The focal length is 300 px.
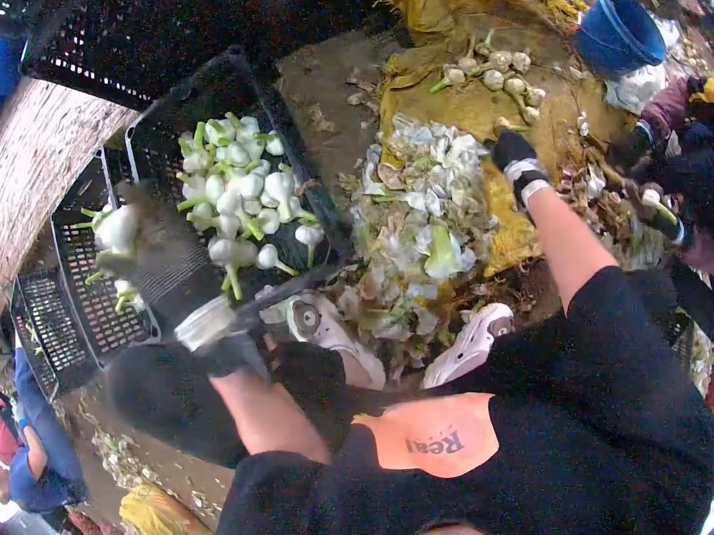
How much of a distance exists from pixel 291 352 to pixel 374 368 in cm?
19.5

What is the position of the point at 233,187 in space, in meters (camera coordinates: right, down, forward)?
(-0.232, -0.147, 0.508)

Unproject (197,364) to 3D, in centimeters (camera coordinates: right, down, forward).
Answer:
(-16.0, 9.8, 25.6)

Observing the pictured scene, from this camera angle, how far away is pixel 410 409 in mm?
279

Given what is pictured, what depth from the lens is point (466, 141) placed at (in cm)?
57.2

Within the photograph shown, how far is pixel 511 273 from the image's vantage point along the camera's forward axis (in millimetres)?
642

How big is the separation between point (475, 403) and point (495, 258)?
0.452 m

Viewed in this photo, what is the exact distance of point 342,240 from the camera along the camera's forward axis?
0.606 m

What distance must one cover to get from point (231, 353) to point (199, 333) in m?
0.037

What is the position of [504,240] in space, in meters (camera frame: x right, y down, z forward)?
(0.336, -0.058, 0.620)

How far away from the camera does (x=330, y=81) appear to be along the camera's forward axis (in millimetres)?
600

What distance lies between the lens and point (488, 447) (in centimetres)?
19.6

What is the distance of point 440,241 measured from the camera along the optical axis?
53.1 centimetres

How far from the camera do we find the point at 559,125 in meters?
0.567

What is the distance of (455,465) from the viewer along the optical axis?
0.658 ft
